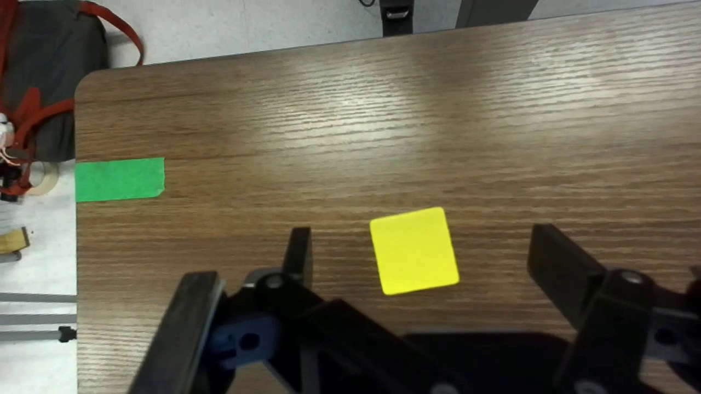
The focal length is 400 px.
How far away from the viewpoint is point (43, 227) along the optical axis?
41.45 inches

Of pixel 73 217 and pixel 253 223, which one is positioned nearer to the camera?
pixel 253 223

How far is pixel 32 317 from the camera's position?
0.874 metres

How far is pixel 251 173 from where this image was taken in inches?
9.38

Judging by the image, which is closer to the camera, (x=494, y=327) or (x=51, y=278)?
(x=494, y=327)

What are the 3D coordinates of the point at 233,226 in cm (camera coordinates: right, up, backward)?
(-7.0, -1.7, -23.8)

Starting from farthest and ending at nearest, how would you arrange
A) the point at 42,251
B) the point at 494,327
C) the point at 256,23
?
the point at 42,251
the point at 256,23
the point at 494,327

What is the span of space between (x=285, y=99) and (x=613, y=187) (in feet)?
0.608

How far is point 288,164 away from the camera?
0.235m

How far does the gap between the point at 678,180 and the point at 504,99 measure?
96 millimetres

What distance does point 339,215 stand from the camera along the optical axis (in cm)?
23.0

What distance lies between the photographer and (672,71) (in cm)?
20.7

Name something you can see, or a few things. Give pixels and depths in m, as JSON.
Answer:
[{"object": "green tape", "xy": [121, 179], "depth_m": 0.250}]

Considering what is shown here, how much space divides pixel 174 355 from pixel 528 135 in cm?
19.9

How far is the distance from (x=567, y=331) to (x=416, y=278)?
0.295ft

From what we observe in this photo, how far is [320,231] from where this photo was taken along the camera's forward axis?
0.757 ft

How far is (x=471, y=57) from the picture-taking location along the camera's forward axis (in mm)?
224

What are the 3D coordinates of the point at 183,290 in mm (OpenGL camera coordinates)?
(-43, -24, -104)
